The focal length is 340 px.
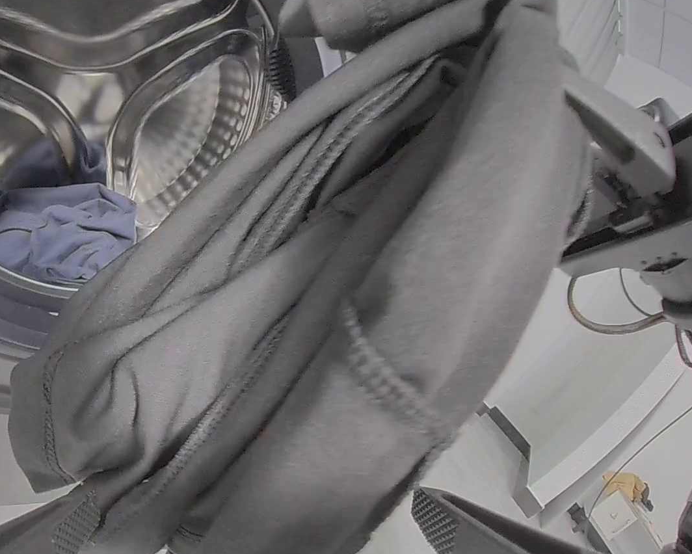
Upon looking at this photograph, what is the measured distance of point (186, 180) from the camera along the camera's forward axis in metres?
0.506

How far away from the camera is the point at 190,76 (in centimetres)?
40.3

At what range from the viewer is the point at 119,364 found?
3.34 inches

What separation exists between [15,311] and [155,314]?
207 millimetres

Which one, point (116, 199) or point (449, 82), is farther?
point (116, 199)

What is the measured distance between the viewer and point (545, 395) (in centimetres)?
225.6

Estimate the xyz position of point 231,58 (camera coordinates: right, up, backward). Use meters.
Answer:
(-0.146, 0.325, -0.435)

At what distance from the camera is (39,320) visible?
0.631 ft

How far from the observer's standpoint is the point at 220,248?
0.096 meters

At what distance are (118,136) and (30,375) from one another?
0.397m

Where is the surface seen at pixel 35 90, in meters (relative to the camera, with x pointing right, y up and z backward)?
(-0.335, 0.238, -0.260)

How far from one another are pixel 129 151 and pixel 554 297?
8.028ft

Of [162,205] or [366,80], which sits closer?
[366,80]

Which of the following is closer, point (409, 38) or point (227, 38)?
point (409, 38)

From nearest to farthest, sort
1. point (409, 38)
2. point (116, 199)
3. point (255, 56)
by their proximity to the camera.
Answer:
point (409, 38), point (116, 199), point (255, 56)

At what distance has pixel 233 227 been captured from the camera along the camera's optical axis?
95 mm

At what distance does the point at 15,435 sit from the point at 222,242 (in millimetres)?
117

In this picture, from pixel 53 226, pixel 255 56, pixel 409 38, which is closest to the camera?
pixel 409 38

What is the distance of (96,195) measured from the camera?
0.351 meters

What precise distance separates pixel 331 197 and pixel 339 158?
0.037 ft

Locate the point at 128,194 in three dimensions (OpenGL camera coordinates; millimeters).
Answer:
(-306, 131, -420)

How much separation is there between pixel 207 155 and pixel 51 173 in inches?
9.65

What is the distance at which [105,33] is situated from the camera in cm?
28.7
